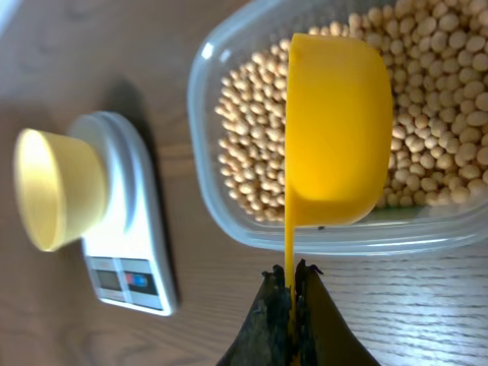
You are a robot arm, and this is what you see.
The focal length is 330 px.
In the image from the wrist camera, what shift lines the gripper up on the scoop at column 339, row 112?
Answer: Right by 1.6 centimeters; up by 5.0 centimeters
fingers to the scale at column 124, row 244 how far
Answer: Around 30.6 centimeters
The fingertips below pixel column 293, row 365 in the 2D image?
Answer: No
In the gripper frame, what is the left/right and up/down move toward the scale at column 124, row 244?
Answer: Left by 16.9 centimeters; down by 13.5 centimeters
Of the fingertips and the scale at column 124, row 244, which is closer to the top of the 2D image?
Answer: The scale at column 124, row 244
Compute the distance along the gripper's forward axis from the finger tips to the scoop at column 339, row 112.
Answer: Around 2.1 centimeters
